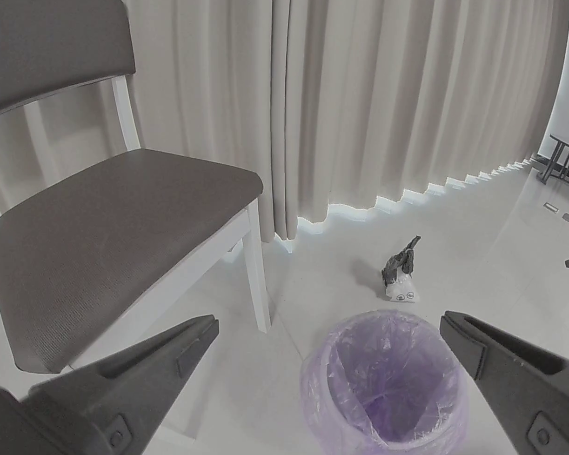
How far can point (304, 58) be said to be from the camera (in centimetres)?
63.5

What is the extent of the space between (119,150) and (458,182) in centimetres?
178.4

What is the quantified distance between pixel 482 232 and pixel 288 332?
38.52 inches

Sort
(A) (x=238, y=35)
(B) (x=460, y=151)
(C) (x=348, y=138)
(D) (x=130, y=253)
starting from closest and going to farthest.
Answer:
(D) (x=130, y=253) < (A) (x=238, y=35) < (C) (x=348, y=138) < (B) (x=460, y=151)

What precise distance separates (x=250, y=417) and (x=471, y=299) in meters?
0.726

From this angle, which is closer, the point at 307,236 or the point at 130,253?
the point at 130,253

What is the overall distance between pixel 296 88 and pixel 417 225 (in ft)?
2.565

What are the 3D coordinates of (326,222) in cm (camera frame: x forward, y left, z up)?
(104.0, -18.1, 2.2)

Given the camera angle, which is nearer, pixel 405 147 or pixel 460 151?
pixel 405 147

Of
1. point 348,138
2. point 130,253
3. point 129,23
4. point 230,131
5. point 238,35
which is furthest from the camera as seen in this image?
point 348,138

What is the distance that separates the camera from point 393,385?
395 mm

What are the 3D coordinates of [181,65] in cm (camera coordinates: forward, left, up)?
(54.6, 29.4, 42.4)

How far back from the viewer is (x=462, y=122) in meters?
0.943

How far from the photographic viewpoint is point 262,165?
729mm

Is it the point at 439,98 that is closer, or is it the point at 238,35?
the point at 238,35

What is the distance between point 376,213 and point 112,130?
42.34 inches

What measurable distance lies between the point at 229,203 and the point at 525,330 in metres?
0.907

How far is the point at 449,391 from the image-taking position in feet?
0.923

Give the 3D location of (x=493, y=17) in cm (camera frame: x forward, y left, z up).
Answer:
(62.3, -99.8, 101.9)

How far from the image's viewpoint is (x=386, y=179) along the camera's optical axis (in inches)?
40.37

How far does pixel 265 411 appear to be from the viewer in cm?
47.4

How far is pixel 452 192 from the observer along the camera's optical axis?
3.980 ft

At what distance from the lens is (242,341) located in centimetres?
62.0
